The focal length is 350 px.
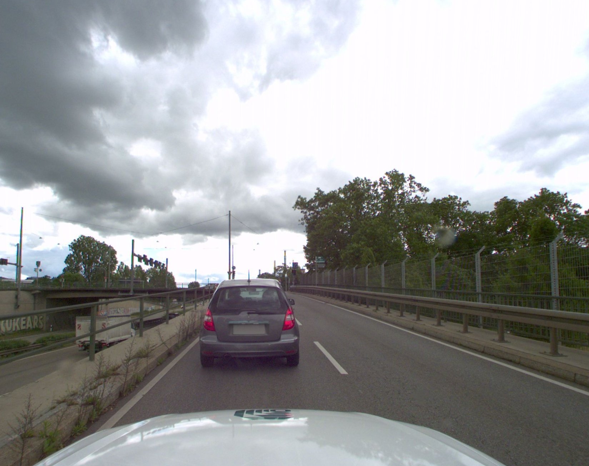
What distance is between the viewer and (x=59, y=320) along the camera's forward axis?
55.1 metres

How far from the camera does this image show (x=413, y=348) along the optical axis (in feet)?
25.3

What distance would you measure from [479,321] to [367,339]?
10.8ft

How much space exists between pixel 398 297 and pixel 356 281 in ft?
29.7

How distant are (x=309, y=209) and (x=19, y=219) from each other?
4151 centimetres

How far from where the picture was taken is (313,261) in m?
42.2

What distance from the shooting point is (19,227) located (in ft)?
153

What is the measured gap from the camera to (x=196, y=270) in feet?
180

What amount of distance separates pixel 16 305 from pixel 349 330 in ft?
177

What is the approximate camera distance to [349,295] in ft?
74.6

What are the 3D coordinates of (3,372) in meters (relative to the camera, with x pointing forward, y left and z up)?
(18.91, 18.09, -8.50)

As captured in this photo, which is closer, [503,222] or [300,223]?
[300,223]

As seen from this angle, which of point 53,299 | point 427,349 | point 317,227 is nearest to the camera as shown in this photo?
point 427,349

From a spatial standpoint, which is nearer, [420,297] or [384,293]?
[420,297]

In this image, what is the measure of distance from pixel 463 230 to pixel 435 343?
2267 inches

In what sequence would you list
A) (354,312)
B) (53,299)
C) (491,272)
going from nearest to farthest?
1. (491,272)
2. (354,312)
3. (53,299)

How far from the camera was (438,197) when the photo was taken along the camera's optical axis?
63.0m

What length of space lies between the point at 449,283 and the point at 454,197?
5375 centimetres

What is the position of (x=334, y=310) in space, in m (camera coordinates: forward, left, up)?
(16.71, -1.91, -3.74)

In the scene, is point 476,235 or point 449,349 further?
point 476,235

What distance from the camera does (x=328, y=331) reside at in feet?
33.0

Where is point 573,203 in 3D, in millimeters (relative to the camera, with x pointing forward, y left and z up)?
(63079, -45198, 4262)

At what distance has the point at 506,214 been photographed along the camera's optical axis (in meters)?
63.0
